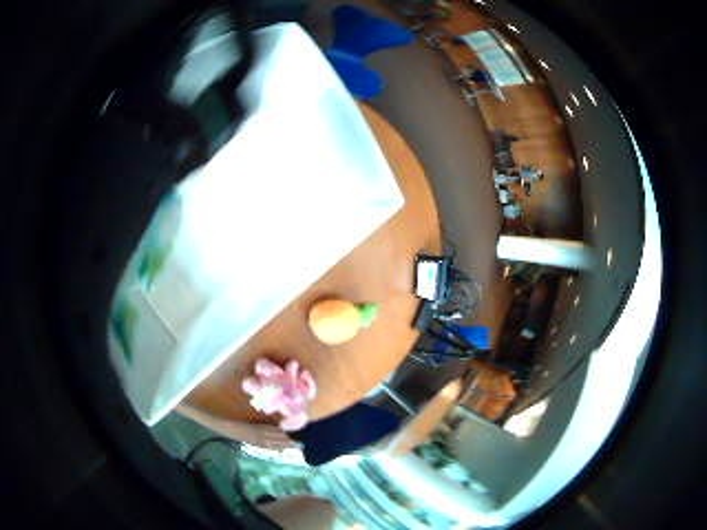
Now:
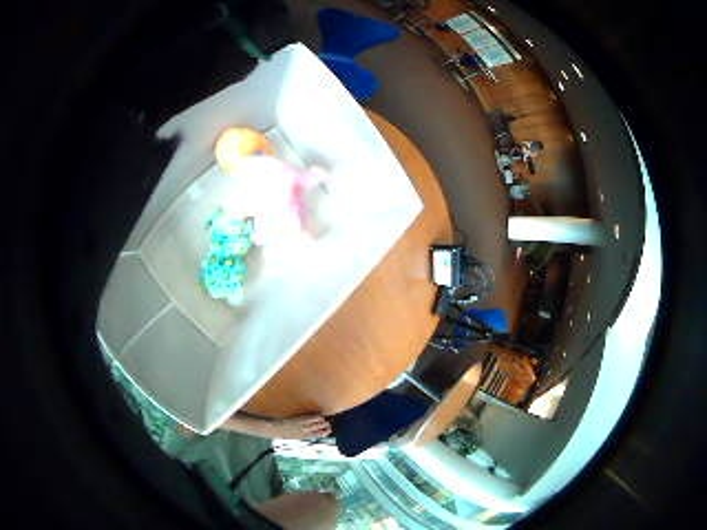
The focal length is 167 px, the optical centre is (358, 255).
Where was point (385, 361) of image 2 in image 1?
[361, 370]
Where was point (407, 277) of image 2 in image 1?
[388, 287]
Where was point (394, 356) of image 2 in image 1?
[370, 366]
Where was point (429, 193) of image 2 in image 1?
[421, 200]
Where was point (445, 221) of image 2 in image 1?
[433, 232]
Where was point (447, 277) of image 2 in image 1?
[431, 290]
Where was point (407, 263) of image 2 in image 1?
[389, 273]
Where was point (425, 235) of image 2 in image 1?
[409, 242]
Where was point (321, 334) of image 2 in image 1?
[288, 339]
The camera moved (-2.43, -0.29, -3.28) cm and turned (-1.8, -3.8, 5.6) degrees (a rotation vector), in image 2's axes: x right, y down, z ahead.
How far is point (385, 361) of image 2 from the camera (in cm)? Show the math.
Match in image 1: (361, 370)
Lens distortion: too large to triangulate
Depth by eye ≈ 46.5 cm
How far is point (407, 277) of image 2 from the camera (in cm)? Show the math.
Match in image 1: (388, 287)
Lens distortion: small
With the camera's turn undone = (388, 287) rotated by (1.8, 3.8, -5.6) degrees = (402, 278)
Parallax in x = 402 - 407 = -5 px, too small to triangulate
Depth by eye ≈ 48.3 cm
